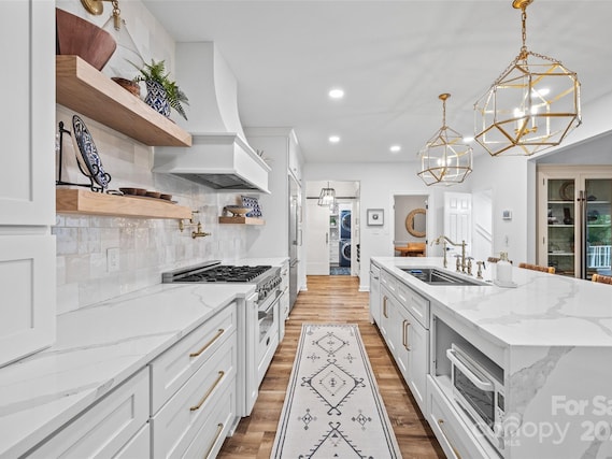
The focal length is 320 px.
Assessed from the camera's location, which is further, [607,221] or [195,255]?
[607,221]

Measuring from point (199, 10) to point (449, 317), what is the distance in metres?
2.35

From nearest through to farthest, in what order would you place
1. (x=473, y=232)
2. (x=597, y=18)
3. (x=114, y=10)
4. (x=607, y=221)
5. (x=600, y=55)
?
(x=114, y=10)
(x=597, y=18)
(x=600, y=55)
(x=607, y=221)
(x=473, y=232)

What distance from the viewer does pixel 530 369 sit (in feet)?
3.32

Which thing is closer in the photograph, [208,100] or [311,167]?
[208,100]

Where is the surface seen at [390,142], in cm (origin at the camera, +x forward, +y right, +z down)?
(511, 139, -141)

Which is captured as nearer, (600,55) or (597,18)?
(597,18)

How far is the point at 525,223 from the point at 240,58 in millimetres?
4570

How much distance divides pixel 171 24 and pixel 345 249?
28.2 ft

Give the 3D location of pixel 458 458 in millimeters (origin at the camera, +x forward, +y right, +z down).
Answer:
(1377, 675, 1009)

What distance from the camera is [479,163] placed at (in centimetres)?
623

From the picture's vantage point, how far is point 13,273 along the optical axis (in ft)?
2.77

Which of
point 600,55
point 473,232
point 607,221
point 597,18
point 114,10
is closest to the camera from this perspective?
point 114,10

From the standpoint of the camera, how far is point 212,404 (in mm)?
1526

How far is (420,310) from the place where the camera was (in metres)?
1.98

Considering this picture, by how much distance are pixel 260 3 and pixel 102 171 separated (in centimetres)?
139

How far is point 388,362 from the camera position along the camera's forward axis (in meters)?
2.89

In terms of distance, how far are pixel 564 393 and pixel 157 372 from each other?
1.33 metres

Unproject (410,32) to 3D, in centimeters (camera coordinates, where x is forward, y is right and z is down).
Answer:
(222, 74, -139)

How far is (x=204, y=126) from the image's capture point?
2290 mm

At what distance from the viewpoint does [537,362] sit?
1010 mm

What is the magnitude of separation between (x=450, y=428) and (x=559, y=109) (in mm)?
4080

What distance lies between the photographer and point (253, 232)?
444 centimetres
